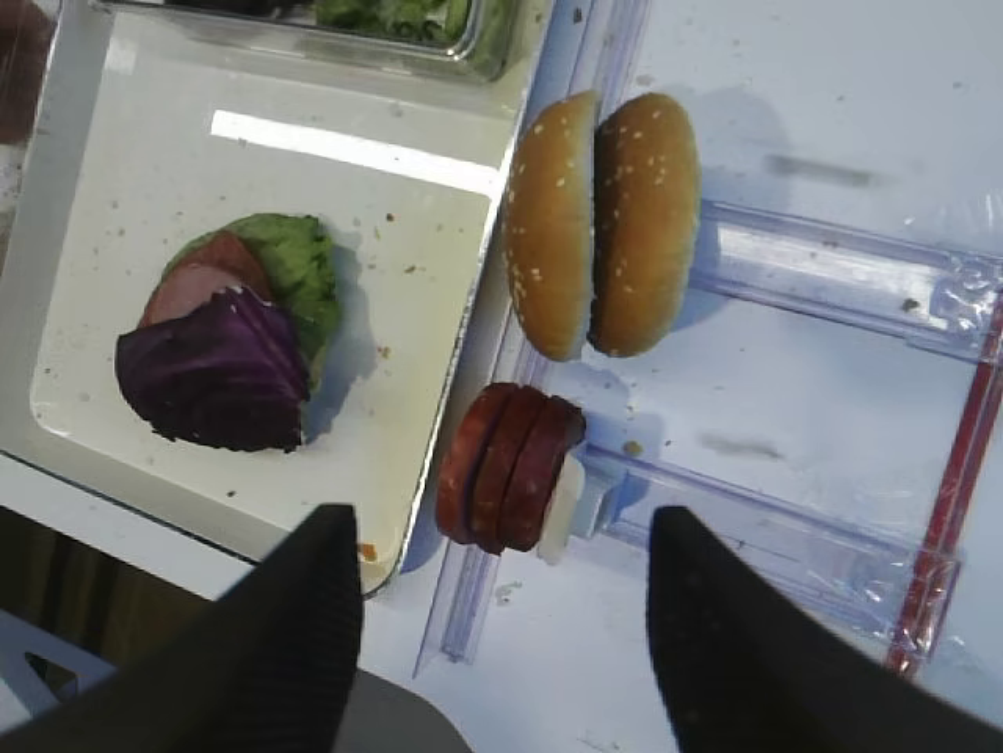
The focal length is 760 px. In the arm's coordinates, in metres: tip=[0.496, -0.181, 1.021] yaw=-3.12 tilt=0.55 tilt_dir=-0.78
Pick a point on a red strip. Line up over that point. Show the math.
Red strip: pixel (917, 626)
Where the gripper would land: (702, 440)
Error right in the image ~ 0.076 m
Error up in the image ~ -0.065 m
Image right, in the arm's axes = (cos(yaw), sin(yaw)) = (cos(-3.12), sin(-3.12)) = (-1.000, -0.022)
Image up, in the arm's axes = (-sin(yaw), cos(yaw)) = (0.022, -1.000)
Move = error right * image right + error up * image up = 0.076 * (-1.000, -0.022) + (-0.065) * (0.022, -1.000) = (-0.077, 0.063) m
New position = tip + move = (0.496, -0.181) + (-0.077, 0.063) = (0.419, -0.118) m
Length of the move = sqrt((-0.077)**2 + 0.063**2) = 0.099 m
Lined up before moving (within 0.02 m)? 0.099 >= 0.02, so no
